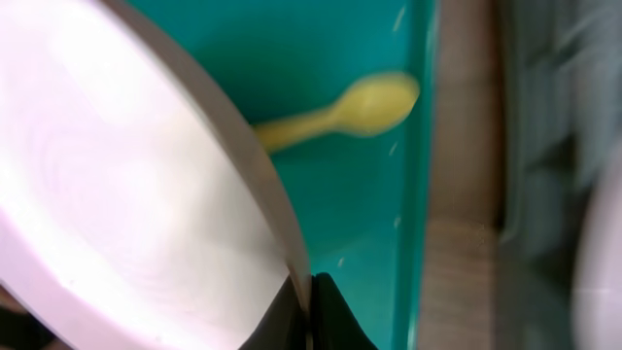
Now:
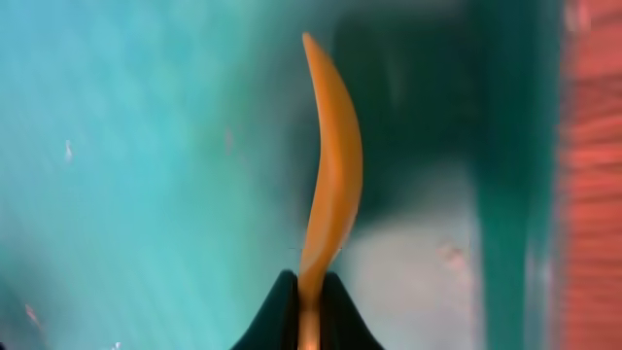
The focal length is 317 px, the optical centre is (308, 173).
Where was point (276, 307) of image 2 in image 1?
on the gripper
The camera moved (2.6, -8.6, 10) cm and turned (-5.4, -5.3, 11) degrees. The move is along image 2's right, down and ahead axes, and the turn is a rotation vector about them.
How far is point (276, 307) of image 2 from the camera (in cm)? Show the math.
Same point in image 1: it moves with the camera, so can't triangulate
Depth ≈ 7.0 cm
